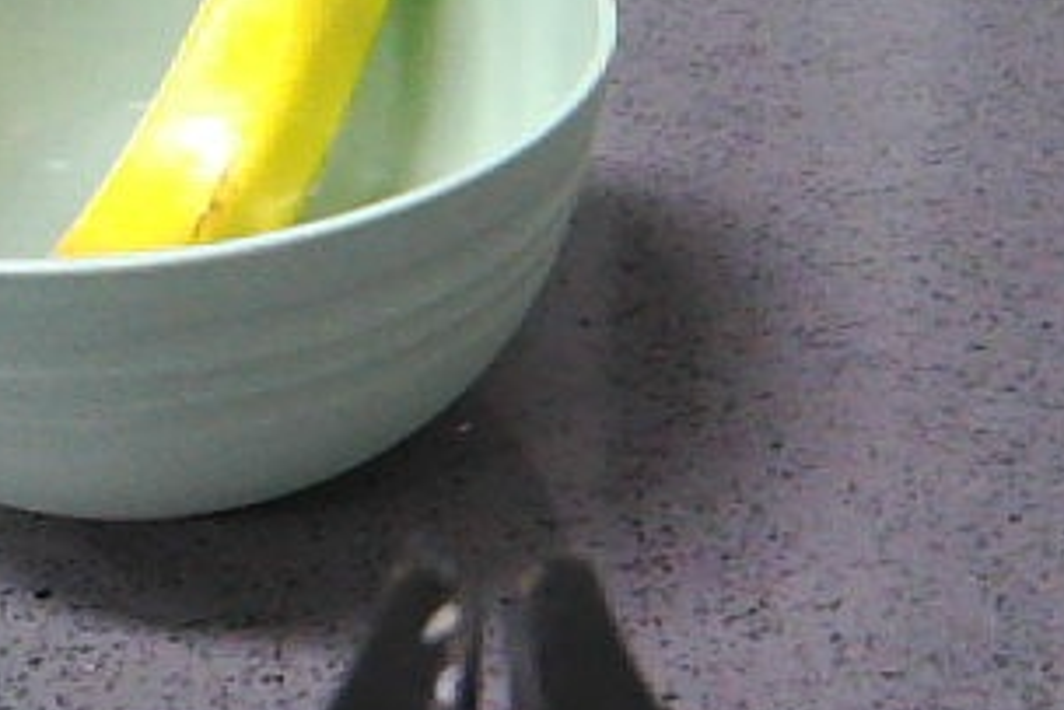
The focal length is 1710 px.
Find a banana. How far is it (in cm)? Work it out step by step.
Location: (222, 162)
Edges: (200, 7), (353, 92)
Size in the image = √((353 - 200)² + (92 - 7)²) = 175 px
Real size ≈ 4.0 cm
Depth = focal length · real size / size in the image = 1710 · 4.0 / 175 = 39.1 cm
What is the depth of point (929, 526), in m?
0.353
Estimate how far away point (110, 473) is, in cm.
30.6
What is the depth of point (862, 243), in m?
0.453
